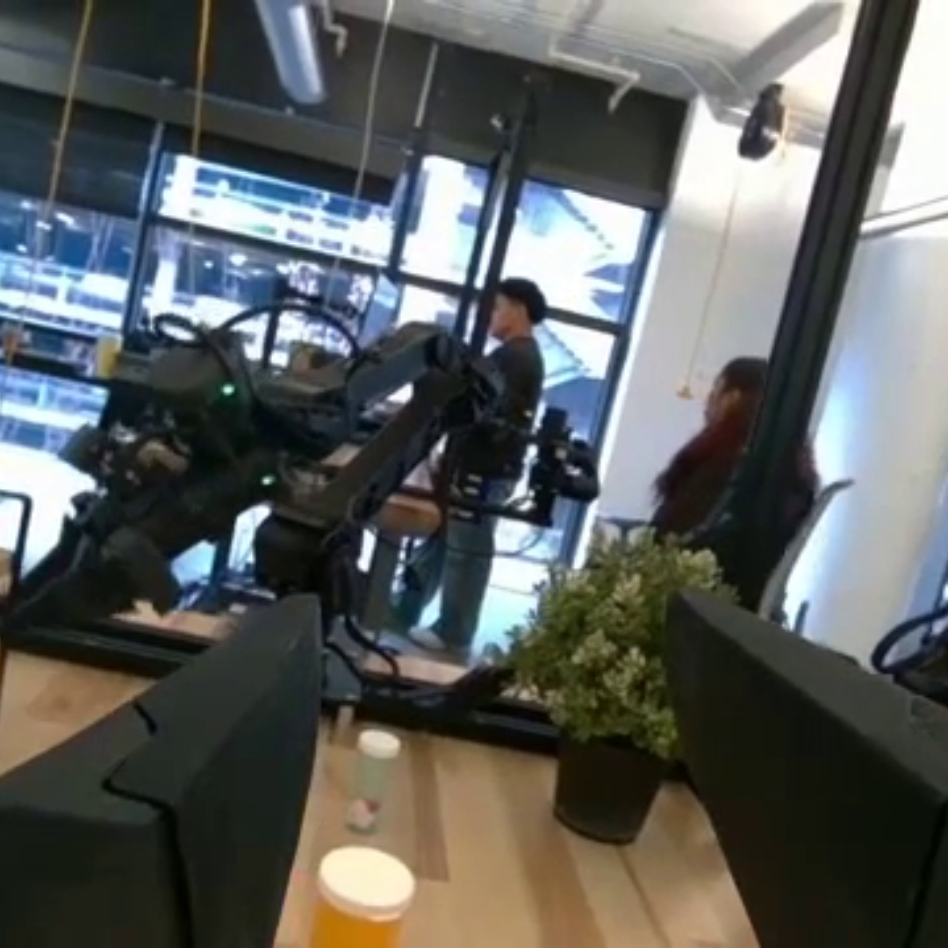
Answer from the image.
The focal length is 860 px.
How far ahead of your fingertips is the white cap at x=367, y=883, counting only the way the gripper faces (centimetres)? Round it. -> 21 centimetres ahead.
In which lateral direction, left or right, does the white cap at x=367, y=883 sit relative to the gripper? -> Easy: left.
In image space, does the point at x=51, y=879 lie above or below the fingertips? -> In the picture, the point at x=51, y=879 is below the fingertips.
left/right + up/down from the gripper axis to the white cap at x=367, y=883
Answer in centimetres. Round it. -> You'd move 3 centimetres to the left and 25 centimetres down.
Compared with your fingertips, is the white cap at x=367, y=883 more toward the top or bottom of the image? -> The white cap at x=367, y=883 is closer to the bottom edge than the fingertips.
